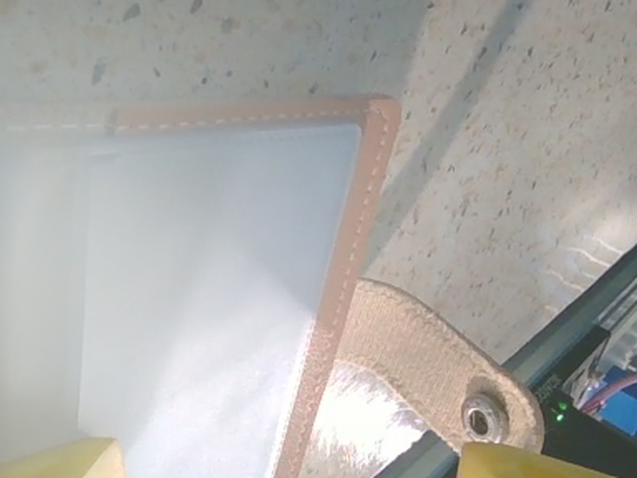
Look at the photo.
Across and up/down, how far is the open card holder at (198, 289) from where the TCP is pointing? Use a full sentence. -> The in-plane displacement between the gripper axis and the open card holder at (198, 289) amounts to 1.4 centimeters to the left and 2.0 centimeters up.
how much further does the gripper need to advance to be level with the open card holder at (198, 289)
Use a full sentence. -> For the fingertips to be even with the open card holder at (198, 289), the arm must advance 1.9 centimeters.
